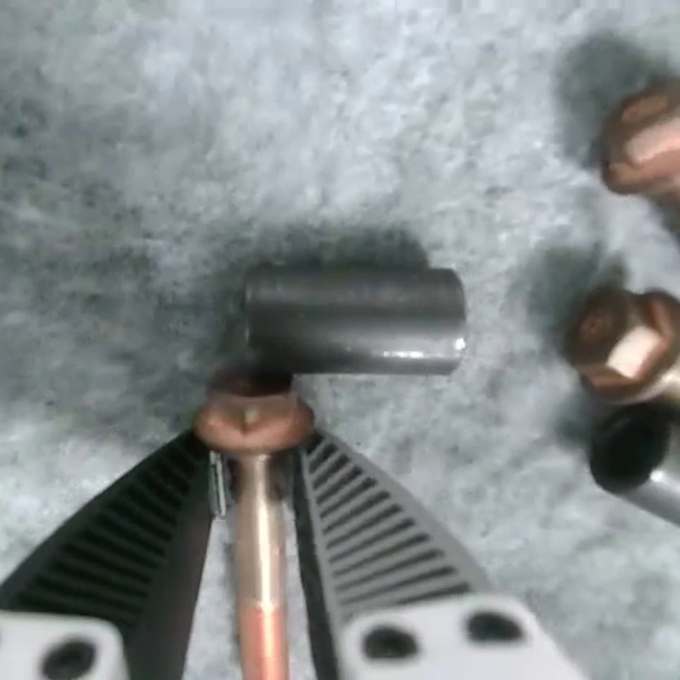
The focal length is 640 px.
Input: How wide is the dark sleeve from the gripper's point of view? Roughly is fine.
Output: Around 2 centimeters.
Input: What's the span of the dark sleeve along its longest direction? Roughly is fine.
Output: Around 3 centimeters.
